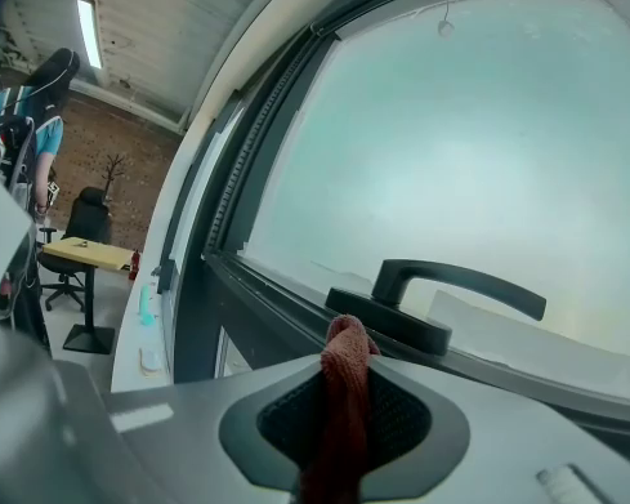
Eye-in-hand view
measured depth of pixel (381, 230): 207 mm
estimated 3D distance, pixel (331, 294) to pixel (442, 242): 116 mm
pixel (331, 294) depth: 184 mm
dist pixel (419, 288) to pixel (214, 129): 2518 mm
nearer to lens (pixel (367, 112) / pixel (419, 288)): pixel (419, 288)
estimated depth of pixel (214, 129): 1895 mm
